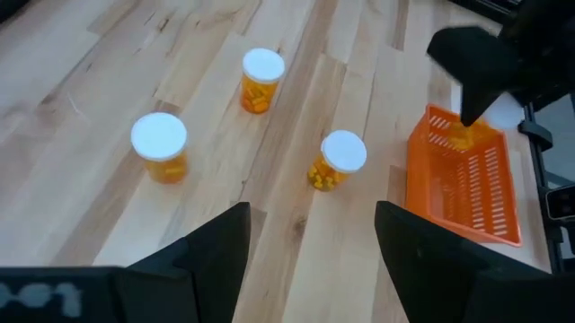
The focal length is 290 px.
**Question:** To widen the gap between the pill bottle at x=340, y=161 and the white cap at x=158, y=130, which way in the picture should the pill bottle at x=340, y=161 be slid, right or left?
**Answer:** Right

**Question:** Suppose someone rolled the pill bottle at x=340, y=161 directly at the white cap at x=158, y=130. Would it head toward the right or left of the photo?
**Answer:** Left

